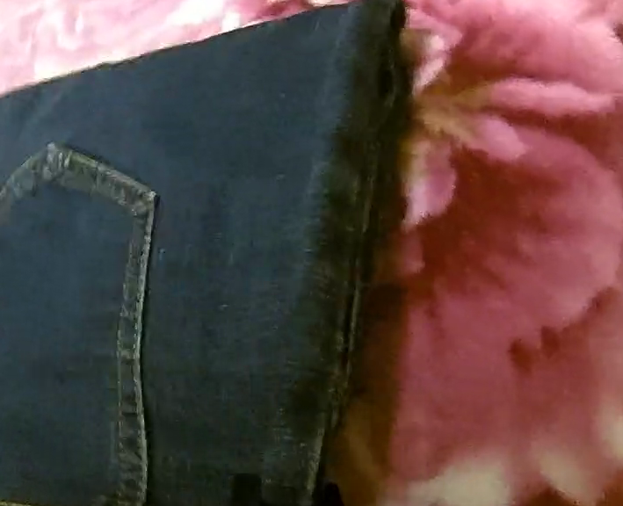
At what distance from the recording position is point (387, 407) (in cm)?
16.0

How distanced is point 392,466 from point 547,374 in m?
0.04

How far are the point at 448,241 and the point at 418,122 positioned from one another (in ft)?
0.14

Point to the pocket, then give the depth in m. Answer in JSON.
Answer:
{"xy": [63, 338], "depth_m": 0.190}

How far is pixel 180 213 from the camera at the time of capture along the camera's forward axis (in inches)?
7.38

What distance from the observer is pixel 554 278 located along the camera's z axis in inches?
6.14

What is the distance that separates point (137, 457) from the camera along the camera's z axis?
16.1 centimetres

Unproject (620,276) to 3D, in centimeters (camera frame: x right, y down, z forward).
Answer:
(7.6, 0.4, 14.9)

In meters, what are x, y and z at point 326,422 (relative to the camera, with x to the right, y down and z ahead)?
(0.003, 0.036, 0.136)

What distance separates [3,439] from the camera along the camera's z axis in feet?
0.60

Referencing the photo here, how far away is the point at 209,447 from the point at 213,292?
4.1 cm

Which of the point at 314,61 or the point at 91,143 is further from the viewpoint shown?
the point at 91,143

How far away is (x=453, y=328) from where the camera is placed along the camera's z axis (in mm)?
162

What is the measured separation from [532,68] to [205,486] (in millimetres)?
151

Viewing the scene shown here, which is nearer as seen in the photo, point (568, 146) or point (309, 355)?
point (309, 355)

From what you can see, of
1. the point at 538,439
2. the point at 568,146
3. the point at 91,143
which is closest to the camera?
the point at 538,439

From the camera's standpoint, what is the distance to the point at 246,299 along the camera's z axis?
0.16 meters

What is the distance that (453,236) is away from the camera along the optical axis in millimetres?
175
